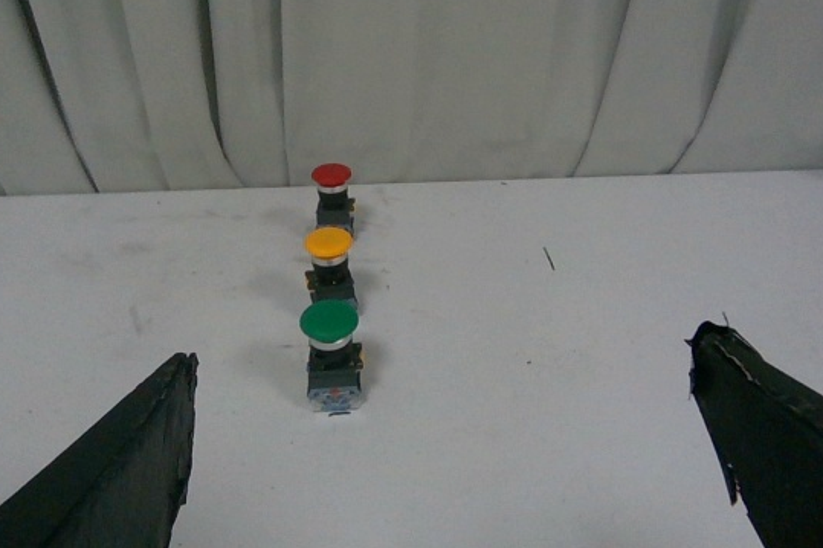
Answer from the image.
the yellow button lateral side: left
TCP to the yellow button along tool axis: 0.33 meters
